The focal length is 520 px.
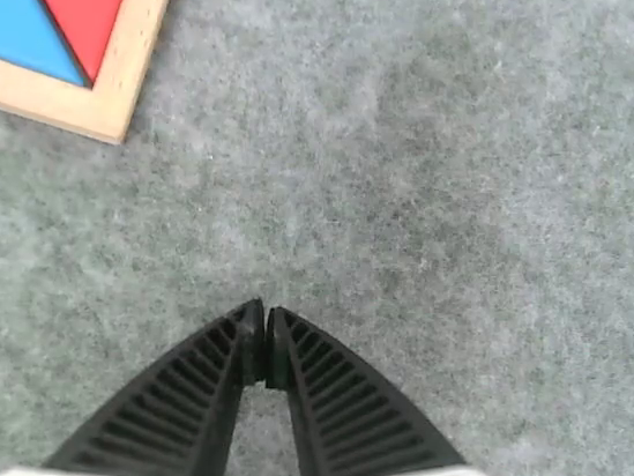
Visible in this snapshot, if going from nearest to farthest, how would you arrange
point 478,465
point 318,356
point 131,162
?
point 318,356 < point 131,162 < point 478,465

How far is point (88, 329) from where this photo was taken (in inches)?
4.99

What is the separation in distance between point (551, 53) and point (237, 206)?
11.7 centimetres

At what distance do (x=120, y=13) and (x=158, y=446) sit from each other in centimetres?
10.1

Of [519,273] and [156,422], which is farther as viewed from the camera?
[519,273]

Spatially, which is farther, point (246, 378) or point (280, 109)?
point (280, 109)

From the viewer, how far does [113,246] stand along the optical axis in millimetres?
130

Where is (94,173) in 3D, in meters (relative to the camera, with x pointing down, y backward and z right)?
(-0.016, -0.130, -0.056)

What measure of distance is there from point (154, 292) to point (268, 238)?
3.3cm

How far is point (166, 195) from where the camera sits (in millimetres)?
135

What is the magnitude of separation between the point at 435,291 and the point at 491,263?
0.021 meters

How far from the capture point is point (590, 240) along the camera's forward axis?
17.3cm

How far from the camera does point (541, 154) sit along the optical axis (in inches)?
6.69

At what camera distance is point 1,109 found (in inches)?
4.74

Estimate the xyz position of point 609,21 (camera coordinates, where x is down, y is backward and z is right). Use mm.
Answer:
(-75, -182, 101)

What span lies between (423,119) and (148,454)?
0.392 feet

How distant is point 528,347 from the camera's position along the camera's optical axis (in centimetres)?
16.3

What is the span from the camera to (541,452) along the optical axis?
0.162 m

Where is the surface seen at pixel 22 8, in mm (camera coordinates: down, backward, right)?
(-53, -118, -68)

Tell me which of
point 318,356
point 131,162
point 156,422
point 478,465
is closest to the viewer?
point 156,422

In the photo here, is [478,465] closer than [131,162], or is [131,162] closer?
[131,162]

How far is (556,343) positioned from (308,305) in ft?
0.269

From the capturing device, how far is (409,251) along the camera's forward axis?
154 mm
